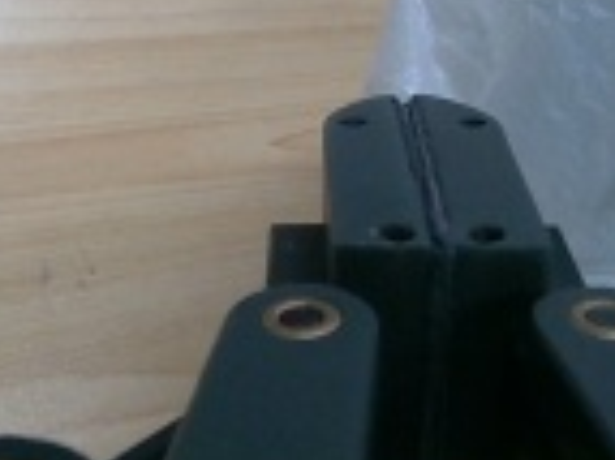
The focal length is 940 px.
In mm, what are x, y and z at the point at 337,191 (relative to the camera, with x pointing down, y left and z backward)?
(-4, -3, -96)

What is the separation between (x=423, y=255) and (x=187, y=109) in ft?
0.639

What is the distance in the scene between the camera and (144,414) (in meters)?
0.208

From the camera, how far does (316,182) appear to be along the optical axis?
0.901 feet

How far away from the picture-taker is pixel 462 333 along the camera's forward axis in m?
0.088

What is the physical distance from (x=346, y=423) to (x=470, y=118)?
60 mm

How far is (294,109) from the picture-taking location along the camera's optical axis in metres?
0.290

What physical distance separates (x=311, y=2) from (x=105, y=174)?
0.121m

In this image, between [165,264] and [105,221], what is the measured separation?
1.9 centimetres

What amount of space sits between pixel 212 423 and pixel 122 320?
6.28 inches

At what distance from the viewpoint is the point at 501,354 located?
8.8cm

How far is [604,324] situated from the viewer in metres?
0.079

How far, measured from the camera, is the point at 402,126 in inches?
4.57

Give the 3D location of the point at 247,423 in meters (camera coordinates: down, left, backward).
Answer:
(0.013, 0.004, -0.066)

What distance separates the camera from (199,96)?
0.277 m

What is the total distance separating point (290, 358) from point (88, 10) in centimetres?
23.1

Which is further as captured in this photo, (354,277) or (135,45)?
(135,45)

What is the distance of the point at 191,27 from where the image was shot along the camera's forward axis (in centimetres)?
29.6

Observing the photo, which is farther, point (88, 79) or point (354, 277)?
point (88, 79)

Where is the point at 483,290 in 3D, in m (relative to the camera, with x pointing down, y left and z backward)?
(0.006, -0.016, -0.086)
